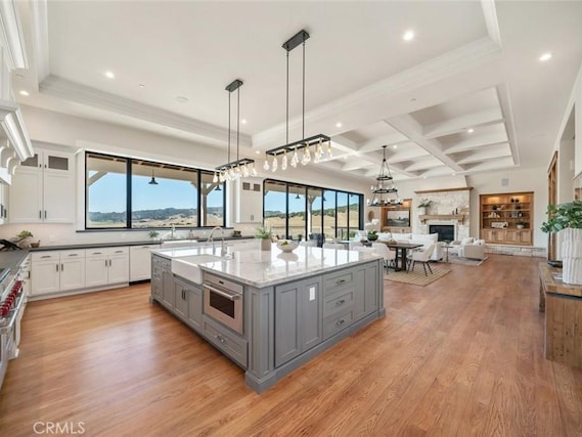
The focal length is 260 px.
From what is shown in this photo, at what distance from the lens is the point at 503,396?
2.02m

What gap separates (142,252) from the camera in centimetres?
511

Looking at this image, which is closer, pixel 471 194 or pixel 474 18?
pixel 474 18

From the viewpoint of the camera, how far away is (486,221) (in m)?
11.1

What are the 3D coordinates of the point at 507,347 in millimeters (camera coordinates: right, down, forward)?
(2296, 1367, 2774)

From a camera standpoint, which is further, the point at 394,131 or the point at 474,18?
the point at 394,131

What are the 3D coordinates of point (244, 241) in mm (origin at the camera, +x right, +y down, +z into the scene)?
(-1179, 568, 6474)

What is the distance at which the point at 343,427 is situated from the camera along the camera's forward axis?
1.70 metres

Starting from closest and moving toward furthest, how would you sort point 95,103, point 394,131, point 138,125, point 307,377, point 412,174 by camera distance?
point 307,377, point 95,103, point 138,125, point 394,131, point 412,174

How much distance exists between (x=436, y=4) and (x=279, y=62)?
1.70 meters

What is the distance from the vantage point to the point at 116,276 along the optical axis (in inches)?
187

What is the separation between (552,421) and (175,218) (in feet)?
21.2

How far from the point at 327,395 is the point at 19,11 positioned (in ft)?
14.0

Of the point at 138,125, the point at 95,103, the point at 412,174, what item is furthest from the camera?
the point at 412,174

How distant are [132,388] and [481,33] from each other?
472 cm

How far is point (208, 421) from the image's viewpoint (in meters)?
1.73

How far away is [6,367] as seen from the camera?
2175mm

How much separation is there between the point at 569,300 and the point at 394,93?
118 inches

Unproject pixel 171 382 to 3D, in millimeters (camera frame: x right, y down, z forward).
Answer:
(-1008, 1373, 2128)

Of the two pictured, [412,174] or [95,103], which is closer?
[95,103]

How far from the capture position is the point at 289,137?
5.53 m

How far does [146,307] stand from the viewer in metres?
3.83

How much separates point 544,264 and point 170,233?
673cm
